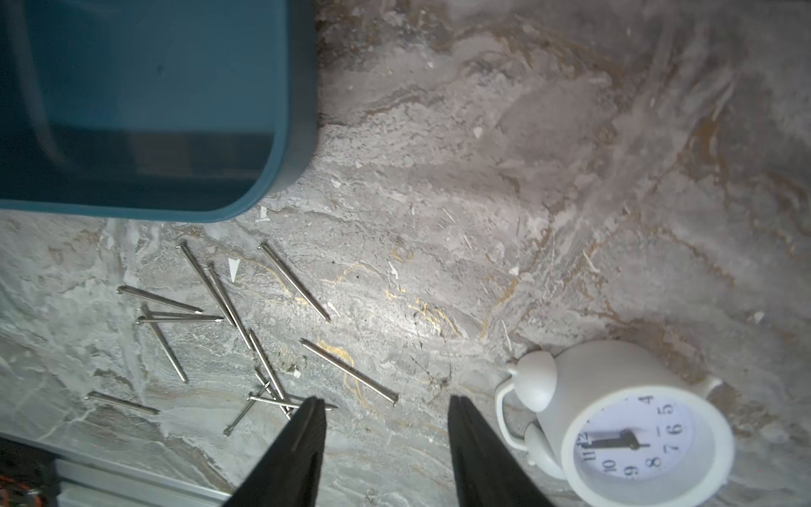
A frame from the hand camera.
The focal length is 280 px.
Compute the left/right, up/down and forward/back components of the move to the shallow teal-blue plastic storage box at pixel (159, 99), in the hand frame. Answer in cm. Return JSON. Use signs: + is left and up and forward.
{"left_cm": 16.4, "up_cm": 8.8, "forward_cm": 15.5}

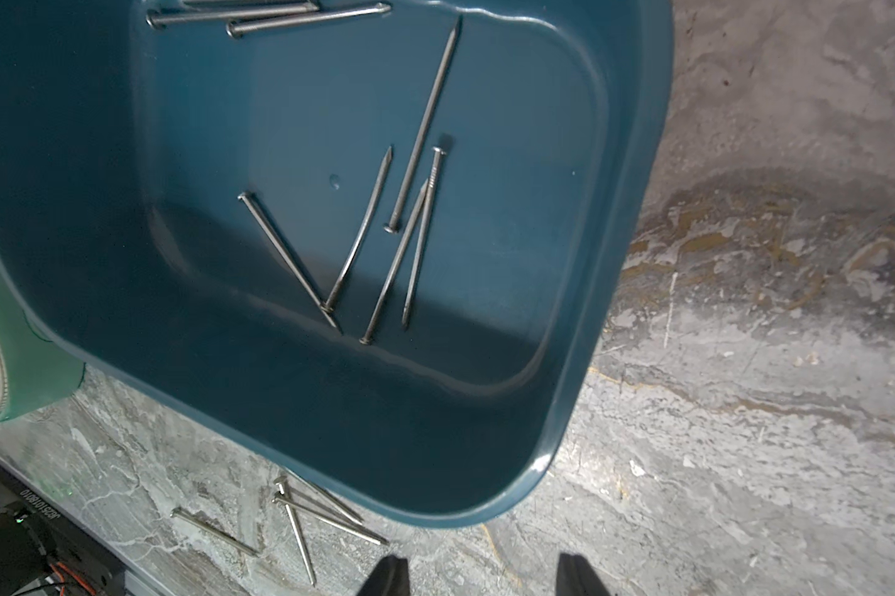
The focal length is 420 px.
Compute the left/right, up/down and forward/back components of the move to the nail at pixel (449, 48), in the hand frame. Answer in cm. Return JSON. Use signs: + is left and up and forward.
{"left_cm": 2.0, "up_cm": 11.1, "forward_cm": 14.8}

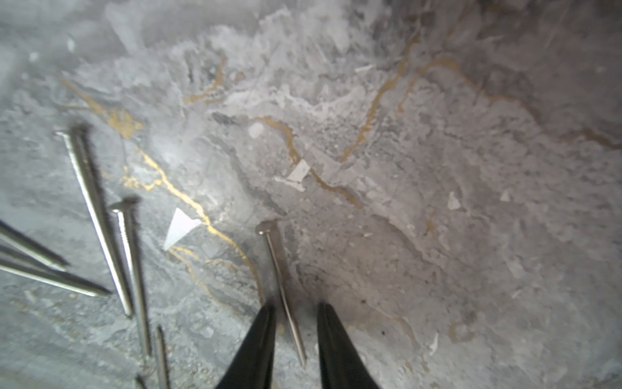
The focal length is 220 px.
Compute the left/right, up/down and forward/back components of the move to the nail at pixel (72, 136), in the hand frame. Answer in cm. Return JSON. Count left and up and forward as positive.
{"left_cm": 7.7, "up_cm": 7.1, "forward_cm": 0.9}

